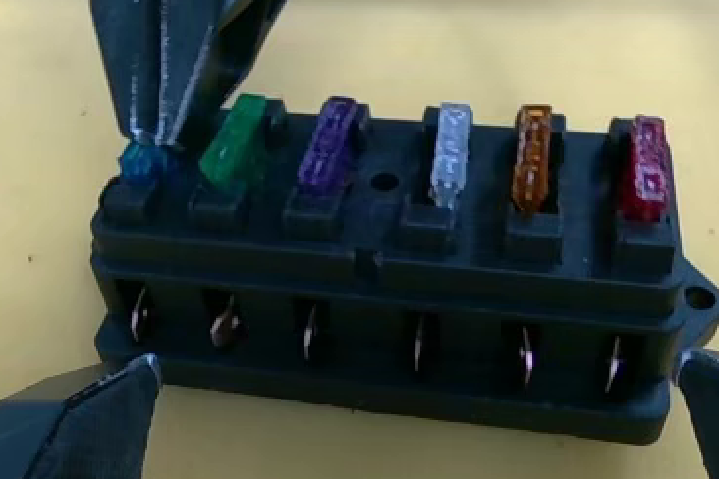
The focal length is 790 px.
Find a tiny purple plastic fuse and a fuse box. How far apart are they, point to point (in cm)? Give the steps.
Tiny purple plastic fuse: at (325, 171), depth ≈ 11.6 cm
Fuse box: at (415, 283), depth ≈ 11.6 cm
Offset in the image plane ≈ 2.1 cm
Depth offset = 11.6 − 11.6 = 0.0 cm
Total distance = √(offset in the image plane² + depth offset²) = √(2.1² + 0.0²) = 2.1 cm
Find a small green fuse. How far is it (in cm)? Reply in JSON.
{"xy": [232, 161], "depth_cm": 11.8}
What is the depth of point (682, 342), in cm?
12.9
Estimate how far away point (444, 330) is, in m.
0.120
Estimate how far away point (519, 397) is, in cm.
12.2
